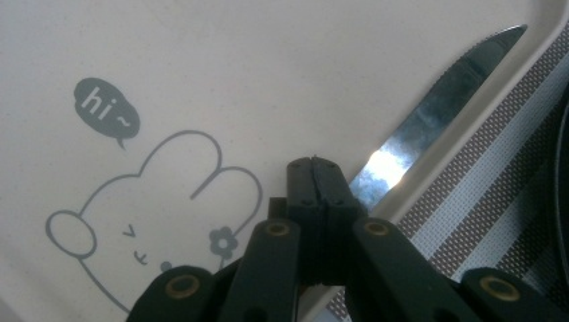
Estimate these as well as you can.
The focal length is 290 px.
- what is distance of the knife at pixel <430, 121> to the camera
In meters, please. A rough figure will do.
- roughly 0.12 m
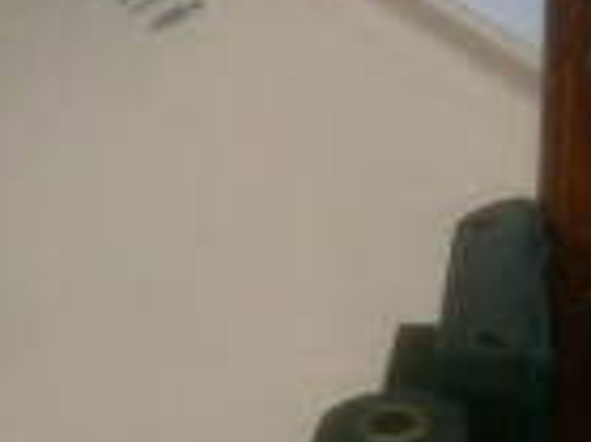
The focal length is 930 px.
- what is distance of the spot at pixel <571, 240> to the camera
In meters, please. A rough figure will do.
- roughly 0.08 m
